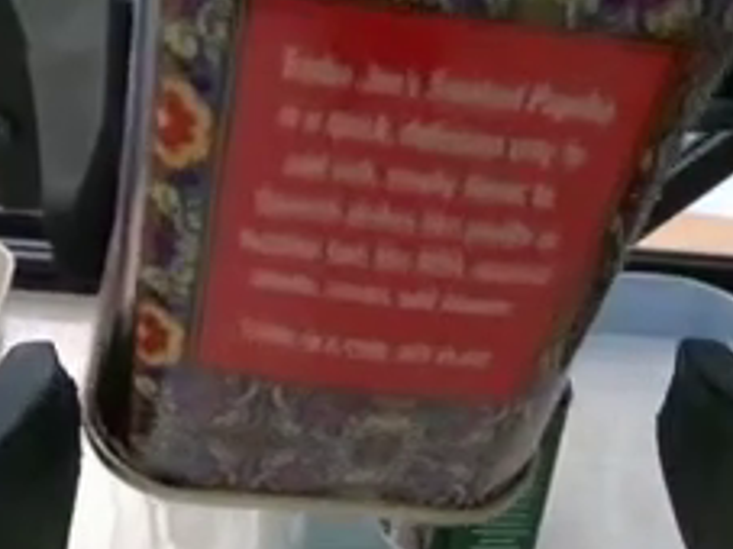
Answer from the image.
- pixel (540, 289) depth value: 8.8 cm
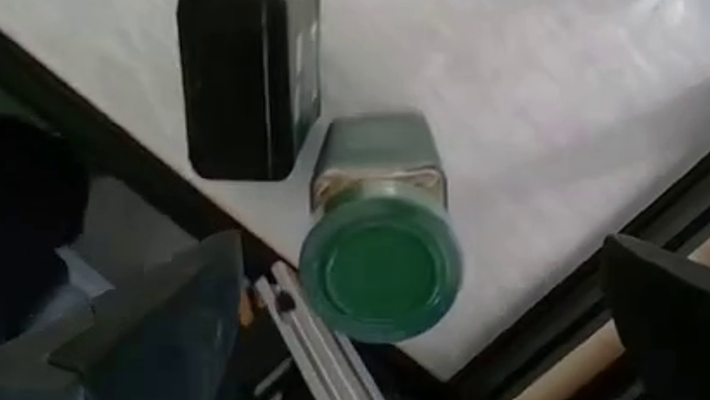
- pixel (622, 324) depth value: 10.0 cm
